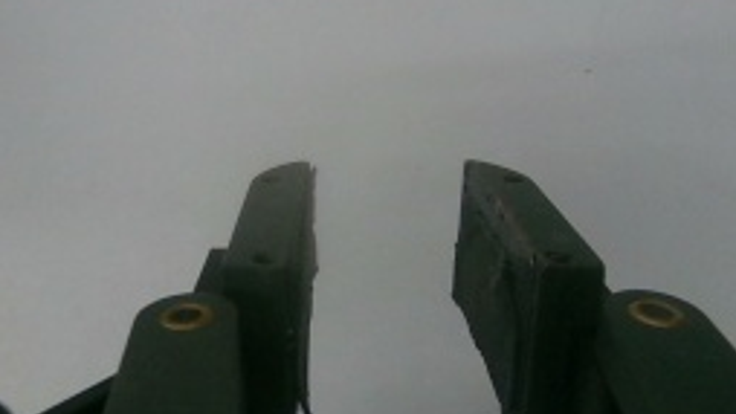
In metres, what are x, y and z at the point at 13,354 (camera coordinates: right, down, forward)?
(-0.113, 0.047, 0.196)

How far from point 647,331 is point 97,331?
0.167 m

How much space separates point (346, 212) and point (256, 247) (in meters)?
0.106

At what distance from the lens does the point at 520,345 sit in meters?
0.079

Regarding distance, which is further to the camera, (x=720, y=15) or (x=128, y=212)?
(x=128, y=212)

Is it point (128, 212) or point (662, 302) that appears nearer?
point (662, 302)

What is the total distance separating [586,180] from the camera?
170 millimetres

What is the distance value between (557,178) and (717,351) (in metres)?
0.109

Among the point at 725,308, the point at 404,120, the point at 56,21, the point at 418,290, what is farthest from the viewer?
the point at 56,21

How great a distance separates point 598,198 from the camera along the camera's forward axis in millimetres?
167

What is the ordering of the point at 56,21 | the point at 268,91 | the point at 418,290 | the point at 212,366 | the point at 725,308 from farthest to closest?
the point at 56,21 > the point at 268,91 > the point at 418,290 > the point at 725,308 > the point at 212,366

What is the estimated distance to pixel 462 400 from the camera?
6.04 inches

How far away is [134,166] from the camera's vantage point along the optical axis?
8.55 inches

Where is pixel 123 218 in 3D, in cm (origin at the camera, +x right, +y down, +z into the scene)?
(-8.2, 0.4, 20.8)

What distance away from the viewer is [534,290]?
2.92 inches

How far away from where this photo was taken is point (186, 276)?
0.191 m

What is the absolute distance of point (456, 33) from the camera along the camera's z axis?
0.671 ft

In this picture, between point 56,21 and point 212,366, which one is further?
point 56,21

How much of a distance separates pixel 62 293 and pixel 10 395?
0.033 meters

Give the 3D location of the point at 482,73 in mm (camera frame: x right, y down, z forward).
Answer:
(35, -41, 194)

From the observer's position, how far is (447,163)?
18.3 centimetres

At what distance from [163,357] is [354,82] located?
154 mm

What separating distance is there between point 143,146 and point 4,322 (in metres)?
0.074
